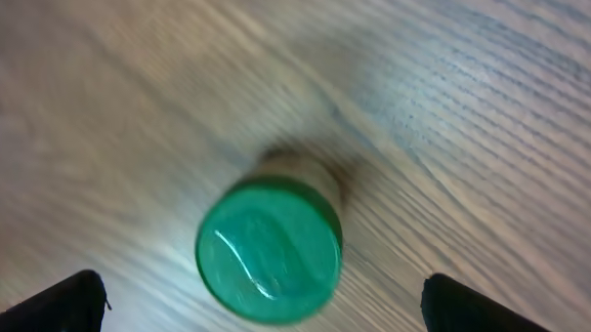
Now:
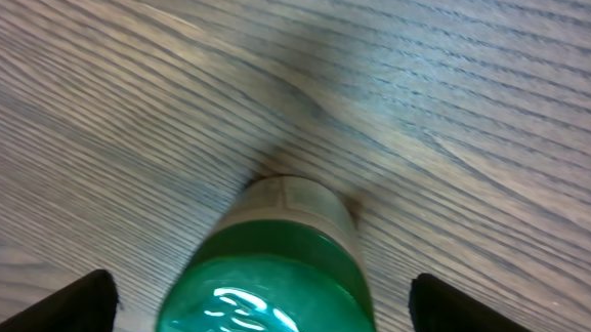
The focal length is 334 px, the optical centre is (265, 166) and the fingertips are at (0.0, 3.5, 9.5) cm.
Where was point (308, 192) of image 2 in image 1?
[316, 169]
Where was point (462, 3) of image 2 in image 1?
[460, 59]
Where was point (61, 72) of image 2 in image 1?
[145, 36]
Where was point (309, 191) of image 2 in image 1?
[317, 169]
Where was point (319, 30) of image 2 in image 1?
[352, 53]
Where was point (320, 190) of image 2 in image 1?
[324, 171]
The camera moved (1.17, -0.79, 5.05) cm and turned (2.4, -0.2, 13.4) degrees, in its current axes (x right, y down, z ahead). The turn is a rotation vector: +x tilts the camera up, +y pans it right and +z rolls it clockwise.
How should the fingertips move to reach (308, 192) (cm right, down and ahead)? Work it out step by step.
In image 1: (316, 169)
Lens distortion: small
With the camera's turn undone = (316, 169) rotated by (-2.4, 0.2, -13.4) degrees = (318, 171)
Disparity in y = 171 - 192 = -21 px
Pixels from centre = 171 - 166 = 5 px
Depth = (focal length * move down - pixels from centre * move ahead) / disparity = (334 * (-0.79) - 5 * 5.05) / (-21) = (-263.86 - 25.25) / (-21) = -289.11 / (-21) = 13.8 cm
Right of the camera = (x - centre x) * depth / focal length = (308 - 265) * 13.8 / 334 = 1.8 cm
Down from the camera = (y - centre y) * depth / focal length = (192 - 166) * 13.8 / 334 = 1.1 cm
From the fingertips = (right, down, depth) - fingertips = (1.8, 1.1, 13.8) - (0.0, 3.5, 9.5) = (1.8, -2.4, 4.3) cm
Between the fingers? no
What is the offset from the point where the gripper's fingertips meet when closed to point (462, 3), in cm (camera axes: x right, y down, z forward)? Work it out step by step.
In image 1: (460, 59)
Lens distortion: small
With the camera's turn undone = (460, 59) rotated by (-2.4, 0.2, -13.4) degrees = (430, 32)
Disparity in x = 430 - 462 = -32 px
Pixels from centre = 430 - 265 = 165 px
Depth = (focal length * move right - pixels from centre * move ahead) / disparity = (334 * 1.17 - 165 * 5.05) / (-32) = (390.78 - 833.25) / (-32) = -442.47 / (-32) = 13.8 cm
Right of the camera ≈ 8.3 cm
Down from the camera ≈ -6.8 cm
From the fingertips = (right, down, depth) - fingertips = (8.3, -6.8, 13.8) - (0.0, 3.5, 9.5) = (8.3, -10.3, 4.3) cm
Between the fingers? no
